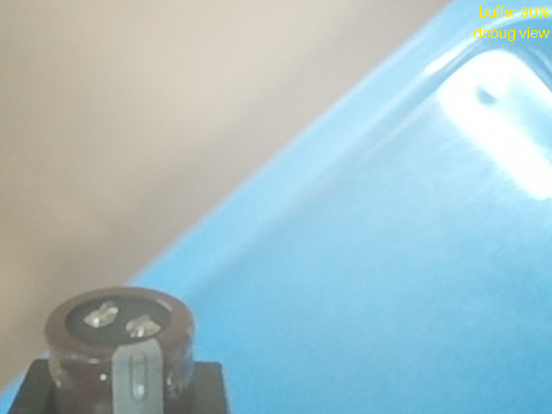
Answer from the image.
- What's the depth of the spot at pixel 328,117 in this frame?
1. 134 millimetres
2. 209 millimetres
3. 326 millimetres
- 2
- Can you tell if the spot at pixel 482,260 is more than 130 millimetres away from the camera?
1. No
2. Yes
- 2
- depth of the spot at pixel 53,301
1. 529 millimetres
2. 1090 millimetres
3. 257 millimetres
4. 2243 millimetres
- 3
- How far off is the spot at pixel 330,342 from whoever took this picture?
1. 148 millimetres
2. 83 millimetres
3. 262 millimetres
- 3
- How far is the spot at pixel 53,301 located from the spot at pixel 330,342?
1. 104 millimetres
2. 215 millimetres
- 1
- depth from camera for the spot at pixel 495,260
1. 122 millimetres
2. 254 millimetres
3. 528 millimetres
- 2
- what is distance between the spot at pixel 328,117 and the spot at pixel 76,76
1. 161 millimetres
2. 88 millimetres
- 2
